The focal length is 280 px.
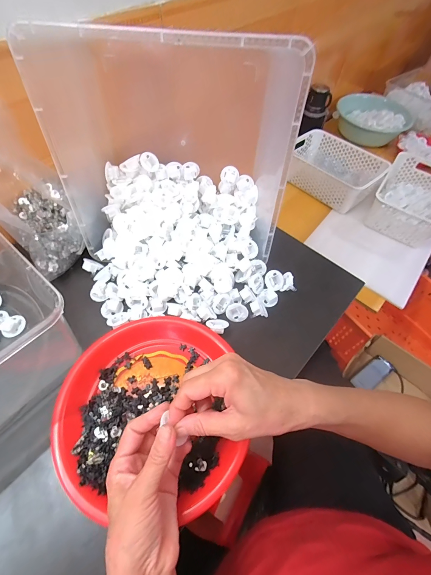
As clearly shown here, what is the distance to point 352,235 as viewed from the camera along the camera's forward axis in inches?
35.91

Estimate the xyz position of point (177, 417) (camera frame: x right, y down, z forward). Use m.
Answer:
(-0.036, 0.122, 0.259)

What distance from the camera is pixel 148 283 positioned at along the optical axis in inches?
17.16

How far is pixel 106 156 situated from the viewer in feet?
1.527

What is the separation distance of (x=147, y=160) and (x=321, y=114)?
2.754 ft

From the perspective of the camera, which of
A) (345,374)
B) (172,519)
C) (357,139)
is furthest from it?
(357,139)

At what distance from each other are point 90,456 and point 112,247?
11.50 inches

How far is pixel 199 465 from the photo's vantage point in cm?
31.2

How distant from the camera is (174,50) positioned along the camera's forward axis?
1.310 feet

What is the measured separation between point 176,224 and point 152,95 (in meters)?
0.204

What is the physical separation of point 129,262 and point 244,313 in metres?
0.201

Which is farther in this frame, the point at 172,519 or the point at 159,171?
the point at 159,171

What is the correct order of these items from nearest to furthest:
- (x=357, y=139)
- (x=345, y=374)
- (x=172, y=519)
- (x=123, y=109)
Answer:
(x=172, y=519)
(x=123, y=109)
(x=345, y=374)
(x=357, y=139)

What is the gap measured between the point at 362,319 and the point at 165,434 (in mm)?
1303

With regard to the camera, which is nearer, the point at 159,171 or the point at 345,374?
the point at 159,171

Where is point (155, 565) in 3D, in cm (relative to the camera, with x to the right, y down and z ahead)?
(-4.7, 22.0, 21.7)

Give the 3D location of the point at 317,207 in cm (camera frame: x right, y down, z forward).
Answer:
(34.8, -27.5, 94.2)

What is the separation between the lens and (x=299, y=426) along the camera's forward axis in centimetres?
25.3

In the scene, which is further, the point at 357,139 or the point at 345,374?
the point at 357,139

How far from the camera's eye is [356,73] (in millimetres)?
1346

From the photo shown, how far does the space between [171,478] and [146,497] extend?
56mm

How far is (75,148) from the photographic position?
38.1 centimetres

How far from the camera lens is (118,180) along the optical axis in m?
0.475
